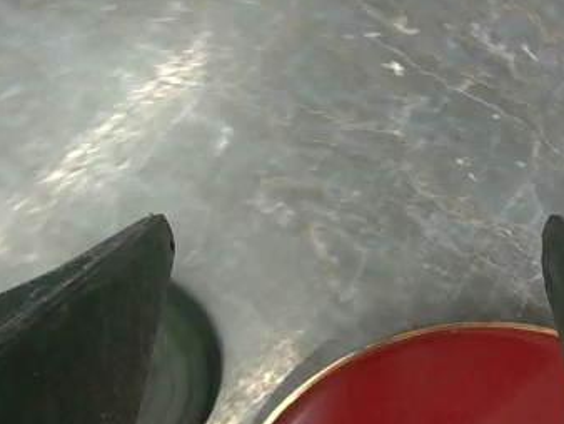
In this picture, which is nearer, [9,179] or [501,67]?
[501,67]

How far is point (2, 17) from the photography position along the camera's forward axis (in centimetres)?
38.4

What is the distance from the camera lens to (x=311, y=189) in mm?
371

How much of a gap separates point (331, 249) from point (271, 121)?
0.080 metres

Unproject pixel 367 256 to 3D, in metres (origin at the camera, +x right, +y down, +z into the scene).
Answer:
(0.049, 0.025, 0.371)

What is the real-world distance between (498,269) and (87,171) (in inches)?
9.42

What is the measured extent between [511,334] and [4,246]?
0.948 feet

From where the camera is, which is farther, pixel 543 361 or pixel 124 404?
pixel 543 361

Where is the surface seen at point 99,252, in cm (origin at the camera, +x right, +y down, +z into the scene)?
(-3.4, 0.7, 13.0)

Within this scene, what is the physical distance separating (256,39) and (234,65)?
0.020m

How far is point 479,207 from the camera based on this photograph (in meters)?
0.361

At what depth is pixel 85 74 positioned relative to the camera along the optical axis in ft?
1.250

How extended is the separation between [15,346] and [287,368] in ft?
0.984

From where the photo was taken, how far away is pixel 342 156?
0.368 meters

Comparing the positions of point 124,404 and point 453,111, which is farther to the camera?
point 453,111

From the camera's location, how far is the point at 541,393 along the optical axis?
1.187ft

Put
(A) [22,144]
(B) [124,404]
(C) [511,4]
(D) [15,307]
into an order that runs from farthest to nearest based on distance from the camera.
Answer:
(A) [22,144] → (C) [511,4] → (B) [124,404] → (D) [15,307]

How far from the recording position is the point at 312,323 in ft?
1.238

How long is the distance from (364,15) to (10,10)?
0.202m

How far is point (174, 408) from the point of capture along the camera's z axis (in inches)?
15.12

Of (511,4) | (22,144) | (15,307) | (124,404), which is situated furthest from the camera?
(22,144)

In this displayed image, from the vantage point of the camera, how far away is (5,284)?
0.395m

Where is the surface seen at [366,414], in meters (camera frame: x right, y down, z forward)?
(0.047, 0.111, 0.369)
